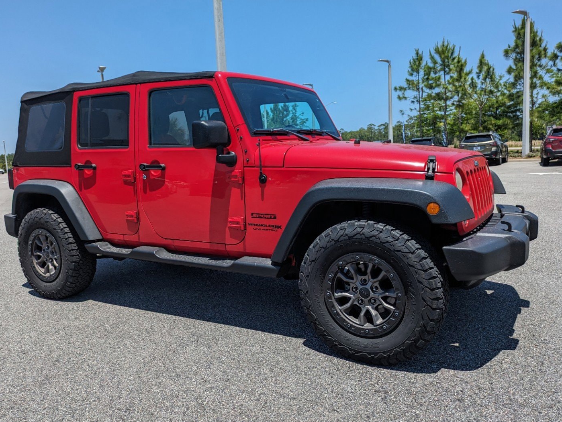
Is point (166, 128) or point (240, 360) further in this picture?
point (166, 128)

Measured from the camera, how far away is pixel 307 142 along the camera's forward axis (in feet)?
12.4

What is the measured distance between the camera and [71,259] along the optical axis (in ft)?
14.6

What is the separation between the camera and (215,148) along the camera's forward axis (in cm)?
363

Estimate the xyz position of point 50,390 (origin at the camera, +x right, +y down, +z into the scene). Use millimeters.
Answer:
(-1385, 1074, 2924)

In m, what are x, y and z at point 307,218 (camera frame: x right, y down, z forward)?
(0.17, 0.05, 3.24)

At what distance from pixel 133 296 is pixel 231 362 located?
73.7 inches

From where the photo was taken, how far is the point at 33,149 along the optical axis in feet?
15.9

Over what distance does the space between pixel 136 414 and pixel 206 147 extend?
1.86 meters

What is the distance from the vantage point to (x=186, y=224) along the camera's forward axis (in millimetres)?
3852

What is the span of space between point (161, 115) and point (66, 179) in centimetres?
129

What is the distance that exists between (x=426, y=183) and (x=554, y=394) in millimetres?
1329

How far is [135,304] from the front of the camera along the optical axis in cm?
448

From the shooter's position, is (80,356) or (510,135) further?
(510,135)

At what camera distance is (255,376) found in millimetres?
3010

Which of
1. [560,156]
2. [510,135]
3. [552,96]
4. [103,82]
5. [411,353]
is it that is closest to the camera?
[411,353]

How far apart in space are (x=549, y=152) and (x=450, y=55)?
27.4 m

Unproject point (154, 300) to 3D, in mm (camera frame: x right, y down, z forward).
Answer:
(-1184, 834, 4573)

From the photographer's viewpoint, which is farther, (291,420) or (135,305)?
(135,305)

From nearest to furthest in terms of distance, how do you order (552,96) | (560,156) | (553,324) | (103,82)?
(553,324)
(103,82)
(560,156)
(552,96)

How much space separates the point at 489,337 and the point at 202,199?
228cm

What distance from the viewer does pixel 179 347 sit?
3.47 metres

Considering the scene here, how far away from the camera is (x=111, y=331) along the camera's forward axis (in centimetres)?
384
